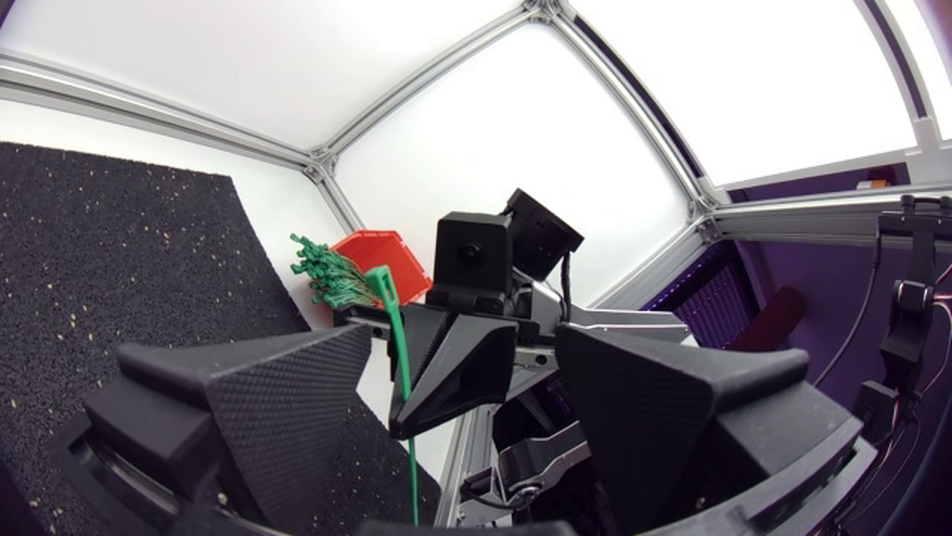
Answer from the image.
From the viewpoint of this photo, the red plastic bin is six hundred thirty-one millimetres away.
